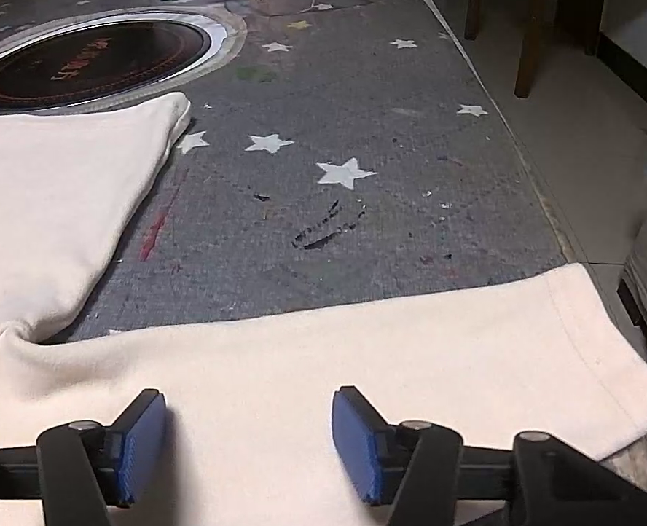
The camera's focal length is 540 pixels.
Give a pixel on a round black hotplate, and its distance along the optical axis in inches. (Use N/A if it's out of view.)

(95, 69), 16.5 inches

